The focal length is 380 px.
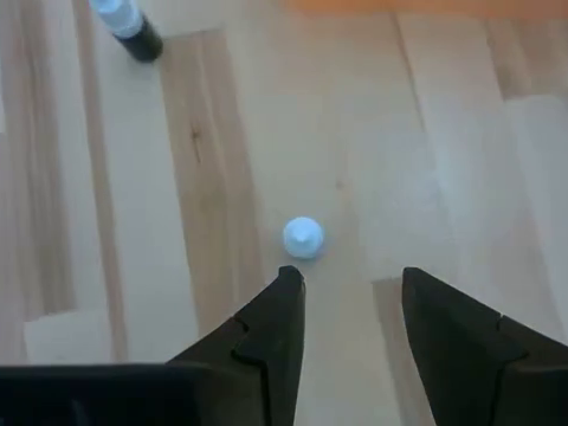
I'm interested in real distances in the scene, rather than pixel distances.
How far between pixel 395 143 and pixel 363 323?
93 mm

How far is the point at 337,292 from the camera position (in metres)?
0.19

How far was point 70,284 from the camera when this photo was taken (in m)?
0.20

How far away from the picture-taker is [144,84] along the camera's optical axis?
0.21m

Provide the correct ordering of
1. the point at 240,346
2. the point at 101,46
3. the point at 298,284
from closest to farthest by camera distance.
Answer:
the point at 240,346
the point at 298,284
the point at 101,46

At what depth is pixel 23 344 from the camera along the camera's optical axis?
0.659 feet

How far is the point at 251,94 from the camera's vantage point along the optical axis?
0.21 metres

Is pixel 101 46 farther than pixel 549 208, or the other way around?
pixel 101 46

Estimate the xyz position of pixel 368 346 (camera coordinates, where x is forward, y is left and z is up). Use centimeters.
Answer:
(18.6, -4.2, -6.6)

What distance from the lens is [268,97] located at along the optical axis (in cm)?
20.5

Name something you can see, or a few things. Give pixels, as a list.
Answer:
- white-capped bottle (303, 237)

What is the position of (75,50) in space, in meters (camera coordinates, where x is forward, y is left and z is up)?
(0.219, 0.114, 0.089)

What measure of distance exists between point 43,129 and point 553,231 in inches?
10.71

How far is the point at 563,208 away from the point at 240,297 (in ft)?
0.56

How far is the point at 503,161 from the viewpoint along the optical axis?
7.47 inches

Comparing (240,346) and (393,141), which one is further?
(393,141)

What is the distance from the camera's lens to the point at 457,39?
0.20 m

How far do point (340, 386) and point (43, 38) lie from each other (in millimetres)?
244
